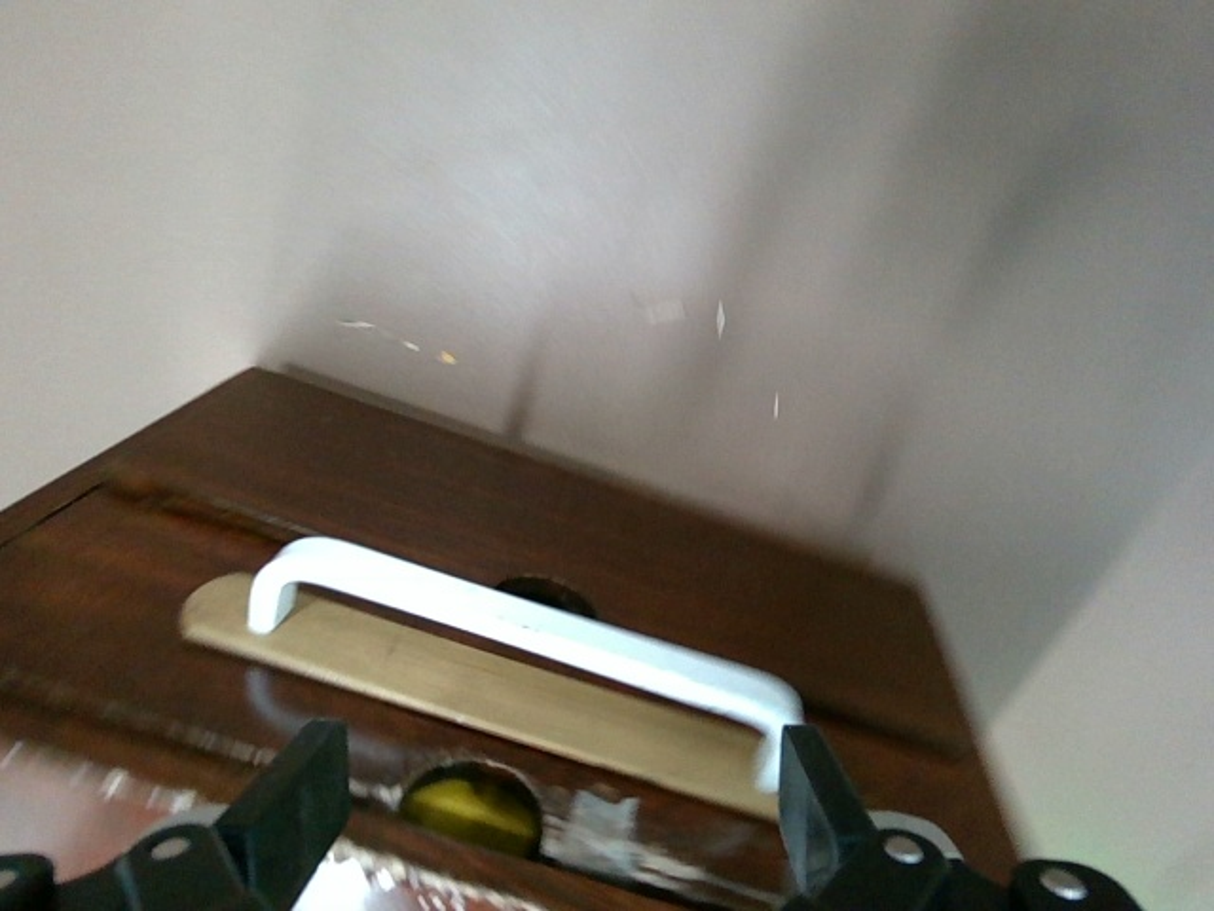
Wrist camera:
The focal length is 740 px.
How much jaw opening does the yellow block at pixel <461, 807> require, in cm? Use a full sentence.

The yellow block at pixel <461, 807> has a width of 1.6 centimeters.

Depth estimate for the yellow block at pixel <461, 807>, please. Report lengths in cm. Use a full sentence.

Measured from the camera, the yellow block at pixel <461, 807> is 18.4 centimeters away.

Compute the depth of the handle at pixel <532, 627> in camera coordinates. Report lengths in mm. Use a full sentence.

The handle at pixel <532, 627> has a depth from the camera of 198 millimeters.

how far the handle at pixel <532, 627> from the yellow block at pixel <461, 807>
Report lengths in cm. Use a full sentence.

The estimated distance from the yellow block at pixel <461, 807> to the handle at pixel <532, 627> is 4.8 centimeters.

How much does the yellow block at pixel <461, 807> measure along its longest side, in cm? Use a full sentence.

The real-world length of the yellow block at pixel <461, 807> comes to approximately 3.2 centimeters.

